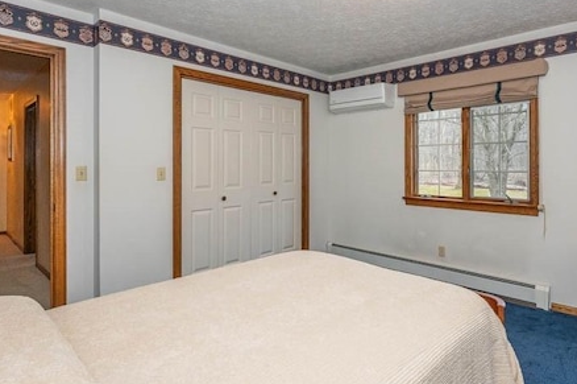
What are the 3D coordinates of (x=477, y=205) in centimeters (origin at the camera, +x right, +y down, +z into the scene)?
(174, 12, 312)

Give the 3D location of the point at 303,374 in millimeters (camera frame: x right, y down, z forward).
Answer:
(50, 487, 1024)

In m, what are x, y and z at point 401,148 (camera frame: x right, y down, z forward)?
(1.21, -0.47, 3.68)

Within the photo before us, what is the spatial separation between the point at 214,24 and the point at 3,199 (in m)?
5.70

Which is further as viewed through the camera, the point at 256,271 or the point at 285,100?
the point at 285,100

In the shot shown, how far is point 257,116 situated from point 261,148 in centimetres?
33

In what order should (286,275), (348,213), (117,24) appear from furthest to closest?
(348,213), (117,24), (286,275)

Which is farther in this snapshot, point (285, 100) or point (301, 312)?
point (285, 100)

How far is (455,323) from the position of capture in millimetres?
1301

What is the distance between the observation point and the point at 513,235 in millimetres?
2917

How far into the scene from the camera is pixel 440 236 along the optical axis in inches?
135

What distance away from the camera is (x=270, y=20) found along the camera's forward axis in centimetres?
268

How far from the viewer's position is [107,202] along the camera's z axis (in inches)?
111

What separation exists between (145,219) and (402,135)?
253 centimetres

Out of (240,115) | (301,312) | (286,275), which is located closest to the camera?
(301,312)

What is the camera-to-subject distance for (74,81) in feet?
8.96

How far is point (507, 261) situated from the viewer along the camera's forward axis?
2.97 meters

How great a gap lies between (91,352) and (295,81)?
3.30 metres

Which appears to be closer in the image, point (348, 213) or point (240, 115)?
point (240, 115)

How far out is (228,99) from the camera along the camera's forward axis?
11.5 ft

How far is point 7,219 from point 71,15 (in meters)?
5.14

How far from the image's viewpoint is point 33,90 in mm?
4579

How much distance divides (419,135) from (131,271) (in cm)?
287
